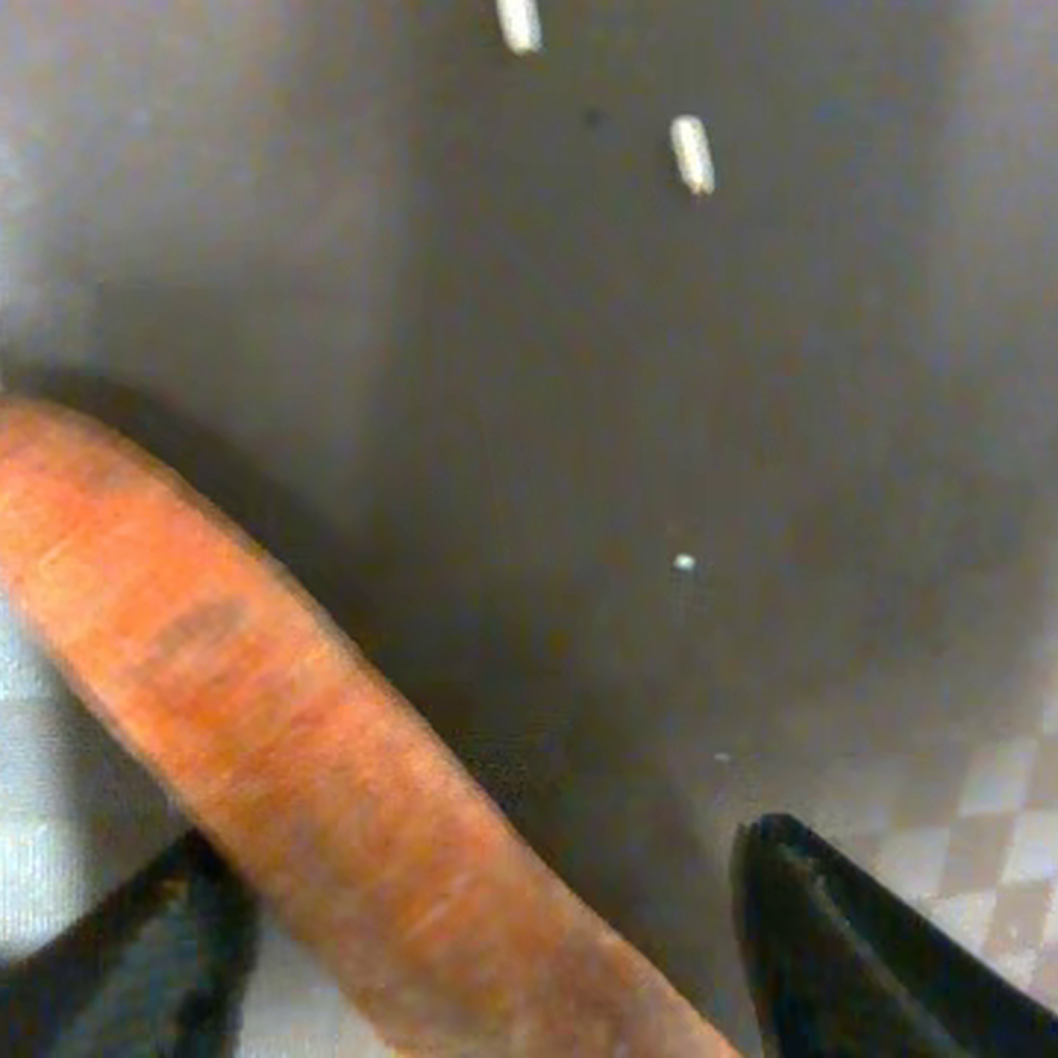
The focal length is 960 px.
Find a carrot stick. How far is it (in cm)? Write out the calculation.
Location: (307, 765)
Endpoints: (209, 832), (378, 674)
Size in pixels = √((378 − 209)² + (832 − 674)²) = 231 px
Actual size ≈ 1.9 cm
Depth = focal length × actual size / size in pixels = 960 × 1.9 / 231 = 7.9 cm
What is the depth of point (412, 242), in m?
0.086
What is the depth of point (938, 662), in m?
0.124
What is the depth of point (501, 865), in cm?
8.7
